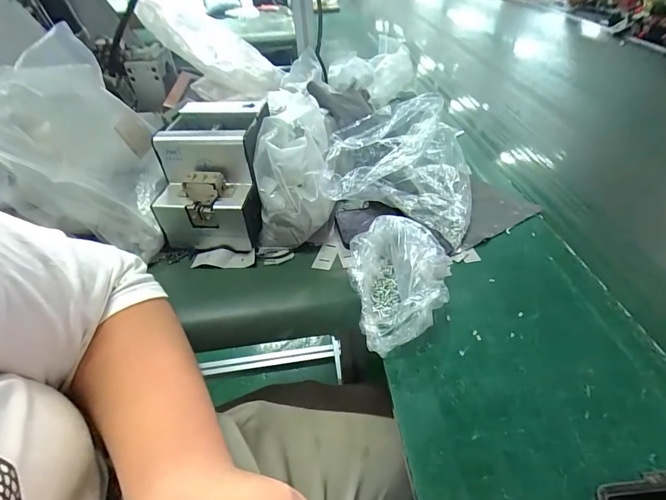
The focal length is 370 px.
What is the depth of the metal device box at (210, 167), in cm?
52.7
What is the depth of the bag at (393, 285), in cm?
42.3
